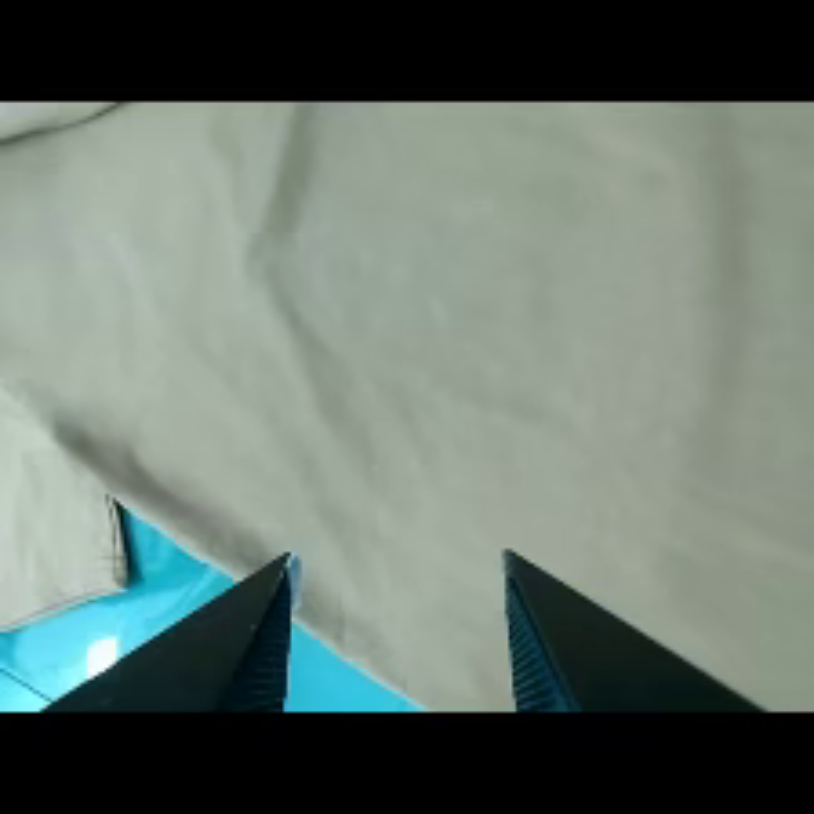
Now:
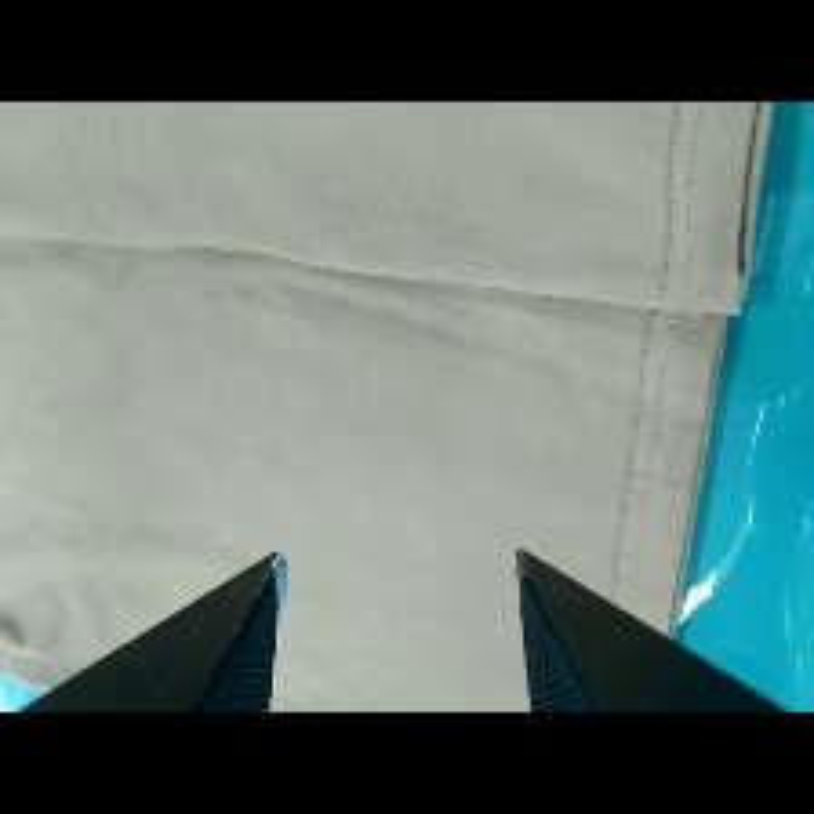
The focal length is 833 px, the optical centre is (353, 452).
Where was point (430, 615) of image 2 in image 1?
hidden
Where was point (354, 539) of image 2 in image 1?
hidden
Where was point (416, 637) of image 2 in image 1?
hidden
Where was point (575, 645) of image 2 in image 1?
on the gripper
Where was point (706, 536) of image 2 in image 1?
out of view
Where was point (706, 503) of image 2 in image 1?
out of view
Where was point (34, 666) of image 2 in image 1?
hidden
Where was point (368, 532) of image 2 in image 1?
hidden
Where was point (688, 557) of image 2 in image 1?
out of view
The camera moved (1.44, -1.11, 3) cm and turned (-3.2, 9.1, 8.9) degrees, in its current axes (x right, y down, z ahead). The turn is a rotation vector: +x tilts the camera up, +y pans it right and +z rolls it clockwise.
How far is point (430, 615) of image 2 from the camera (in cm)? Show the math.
Same point in image 1: hidden, so can't triangulate
Depth by eye ≈ 31.8 cm
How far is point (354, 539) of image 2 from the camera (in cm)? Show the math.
Same point in image 1: hidden, so can't triangulate
Depth by eye ≈ 32.1 cm
